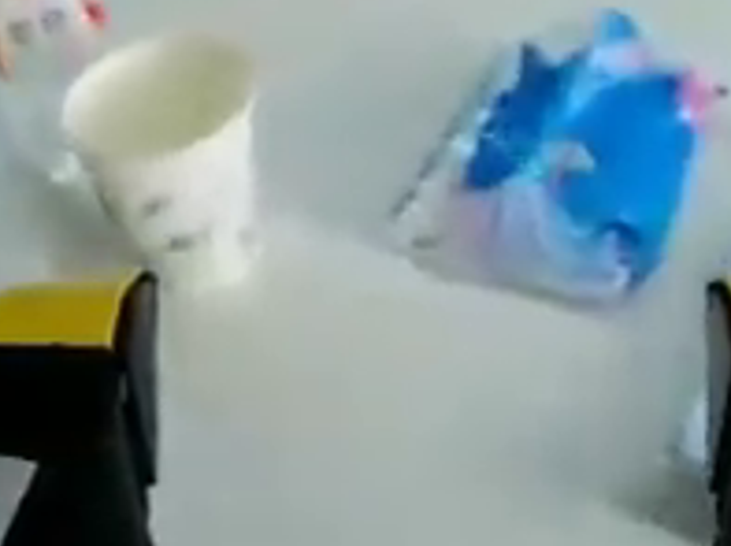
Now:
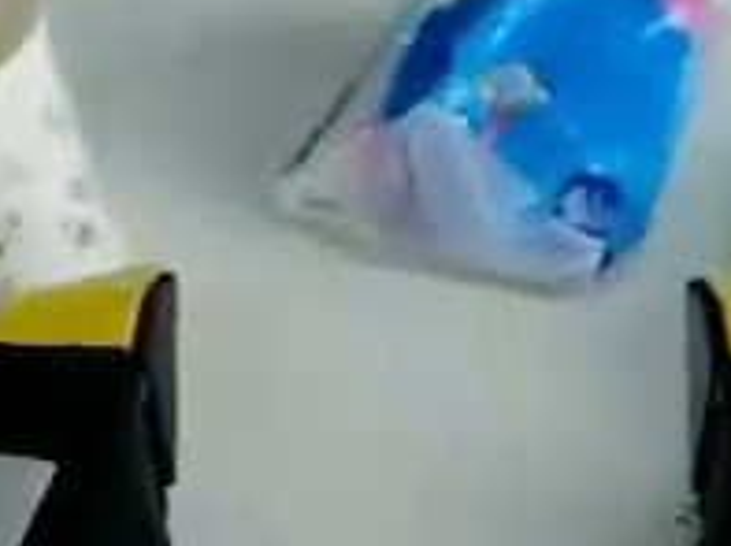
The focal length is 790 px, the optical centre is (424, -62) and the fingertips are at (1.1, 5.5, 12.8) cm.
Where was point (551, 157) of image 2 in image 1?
[593, 207]
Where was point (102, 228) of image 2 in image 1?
[257, 237]
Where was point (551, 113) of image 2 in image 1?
[596, 176]
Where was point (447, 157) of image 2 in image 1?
[518, 200]
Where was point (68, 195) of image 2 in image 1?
[247, 211]
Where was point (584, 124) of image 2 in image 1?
[618, 186]
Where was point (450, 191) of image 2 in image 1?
[520, 226]
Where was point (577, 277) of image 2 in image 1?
[608, 296]
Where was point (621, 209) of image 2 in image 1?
[642, 249]
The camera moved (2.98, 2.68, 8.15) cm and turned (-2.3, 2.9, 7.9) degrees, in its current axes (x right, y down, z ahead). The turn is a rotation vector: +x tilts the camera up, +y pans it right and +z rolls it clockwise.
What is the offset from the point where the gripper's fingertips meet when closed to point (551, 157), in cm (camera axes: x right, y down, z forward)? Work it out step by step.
Same point in image 1: (593, 207)
Lens distortion: too large to triangulate
Depth by eye ≈ 19.9 cm
Right of the camera ≈ 3.3 cm
Down from the camera ≈ 5.7 cm
Offset = (right, down, depth) - fingertips = (3.3, 5.7, 19.9) - (1.1, 5.5, 12.8) = (2.2, 0.2, 7.1) cm
Between the fingers? no
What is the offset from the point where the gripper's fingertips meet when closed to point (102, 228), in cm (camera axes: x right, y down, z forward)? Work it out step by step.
Same point in image 1: (257, 237)
Lens distortion: too large to triangulate
Depth by eye ≈ 20.3 cm
Right of the camera ≈ -9.3 cm
Down from the camera ≈ 8.3 cm
Offset = (right, down, depth) - fingertips = (-9.3, 8.3, 20.3) - (1.1, 5.5, 12.8) = (-10.4, 2.8, 7.5) cm
Between the fingers? no
